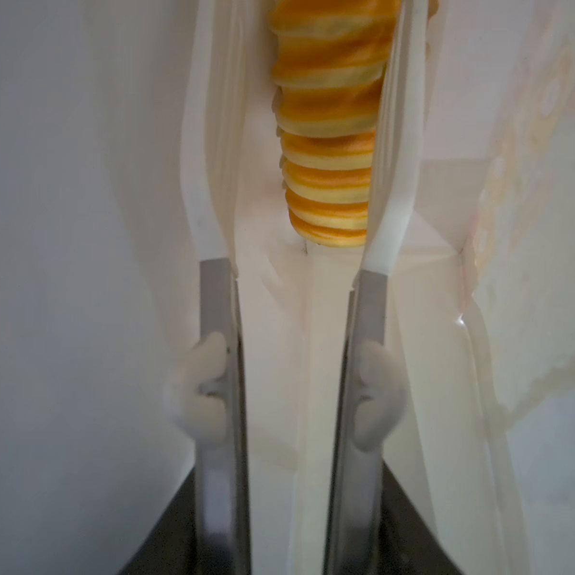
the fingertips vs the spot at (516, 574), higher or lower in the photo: higher
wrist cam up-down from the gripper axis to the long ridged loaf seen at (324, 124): up 8.3 cm
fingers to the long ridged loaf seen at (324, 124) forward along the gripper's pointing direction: 8.4 cm
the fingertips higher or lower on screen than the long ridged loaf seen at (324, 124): lower
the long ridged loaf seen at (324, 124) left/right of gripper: right
